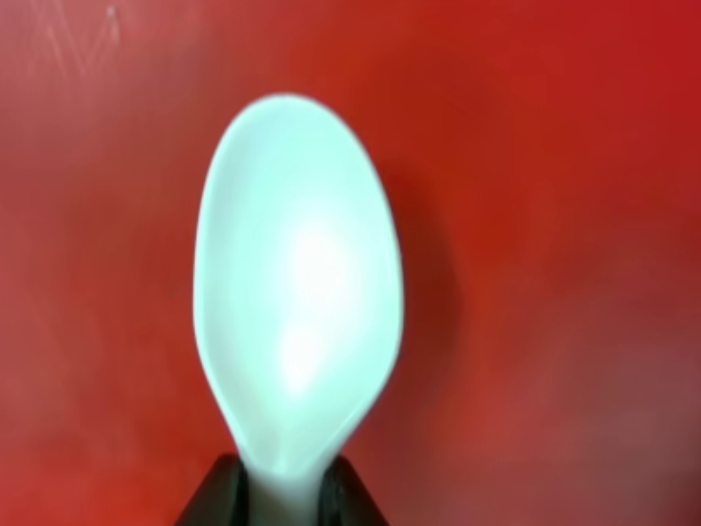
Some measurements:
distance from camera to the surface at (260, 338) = 92 mm
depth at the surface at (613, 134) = 103 mm
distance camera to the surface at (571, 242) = 106 mm
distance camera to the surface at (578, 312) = 108 mm
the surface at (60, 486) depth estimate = 111 mm
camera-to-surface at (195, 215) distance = 103 mm
